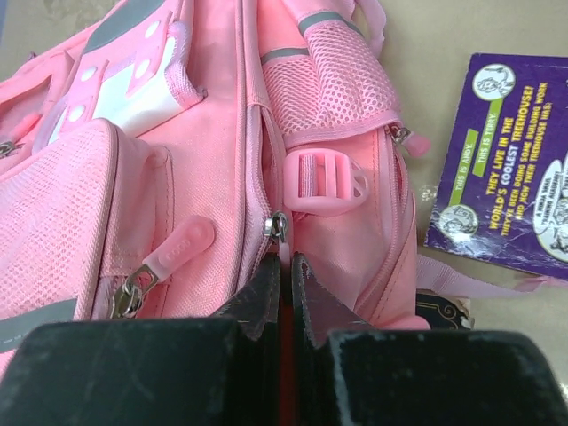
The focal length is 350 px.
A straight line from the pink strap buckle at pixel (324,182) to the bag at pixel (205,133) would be six centimetres long.
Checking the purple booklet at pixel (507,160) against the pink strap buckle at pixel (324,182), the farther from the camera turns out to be the purple booklet.
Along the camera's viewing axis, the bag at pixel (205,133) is sixteen centimetres out.
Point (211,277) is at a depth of thirteen centimetres.
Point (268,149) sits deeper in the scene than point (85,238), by three centimetres.
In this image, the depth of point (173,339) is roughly three centimetres.
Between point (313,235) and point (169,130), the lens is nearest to point (313,235).
